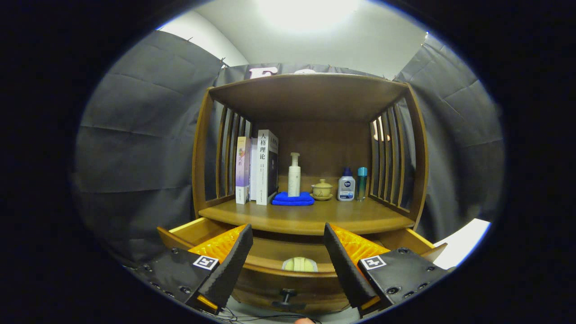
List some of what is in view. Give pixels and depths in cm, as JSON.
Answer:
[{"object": "small lidded cup", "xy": [322, 189], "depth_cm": 50.4}, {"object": "countertop", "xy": [310, 217], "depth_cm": 34.7}, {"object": "folded blue cloth", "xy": [293, 199], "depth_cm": 45.3}, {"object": "white pump bottle", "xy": [294, 175], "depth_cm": 50.9}]

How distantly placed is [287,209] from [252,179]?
159 mm

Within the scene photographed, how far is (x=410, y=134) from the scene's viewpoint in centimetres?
89.5

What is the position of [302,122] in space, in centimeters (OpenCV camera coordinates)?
(4.8, -23.3, 62.2)

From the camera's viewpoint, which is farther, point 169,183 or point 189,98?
point 189,98

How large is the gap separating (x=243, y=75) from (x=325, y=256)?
1624 mm

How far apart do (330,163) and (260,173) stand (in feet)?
0.99

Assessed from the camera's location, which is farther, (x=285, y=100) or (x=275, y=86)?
(x=285, y=100)

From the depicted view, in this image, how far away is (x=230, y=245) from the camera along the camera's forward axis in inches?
3.77

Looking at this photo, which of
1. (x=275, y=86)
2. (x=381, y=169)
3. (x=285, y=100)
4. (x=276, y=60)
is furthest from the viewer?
(x=276, y=60)

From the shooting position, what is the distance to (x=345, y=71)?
1209 millimetres

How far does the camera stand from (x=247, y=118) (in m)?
0.57

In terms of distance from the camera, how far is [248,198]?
1.506ft

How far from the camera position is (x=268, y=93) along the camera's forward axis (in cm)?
36.9

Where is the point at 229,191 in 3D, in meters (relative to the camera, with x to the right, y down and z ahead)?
(-0.211, 0.091, 0.465)

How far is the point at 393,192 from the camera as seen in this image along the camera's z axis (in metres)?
0.36

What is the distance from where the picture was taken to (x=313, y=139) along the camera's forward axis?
613 mm

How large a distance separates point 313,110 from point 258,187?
359 millimetres
